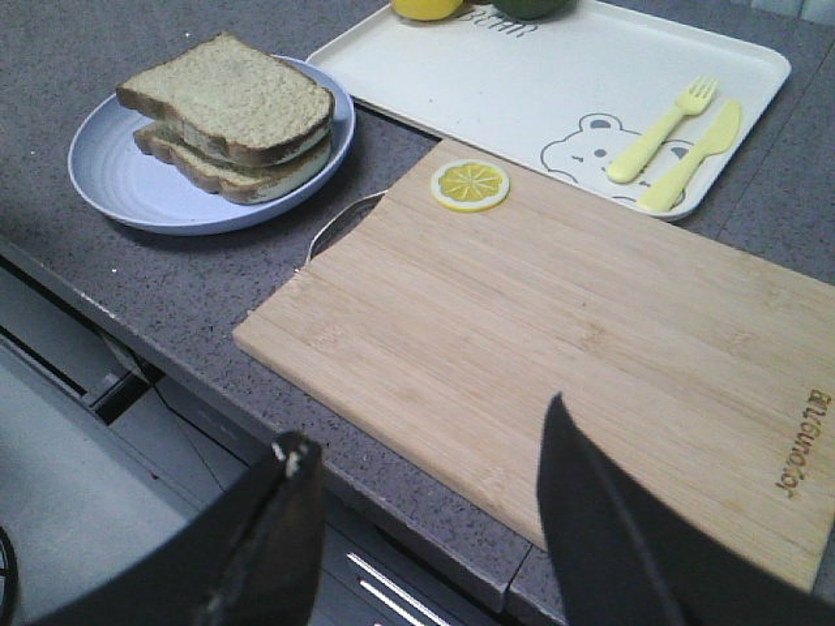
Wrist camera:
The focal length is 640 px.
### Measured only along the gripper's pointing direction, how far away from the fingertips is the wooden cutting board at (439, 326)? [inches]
10.5 inches

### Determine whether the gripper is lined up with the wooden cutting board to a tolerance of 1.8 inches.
No

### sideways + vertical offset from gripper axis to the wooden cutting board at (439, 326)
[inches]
Right 0.4 inches, then down 3.3 inches

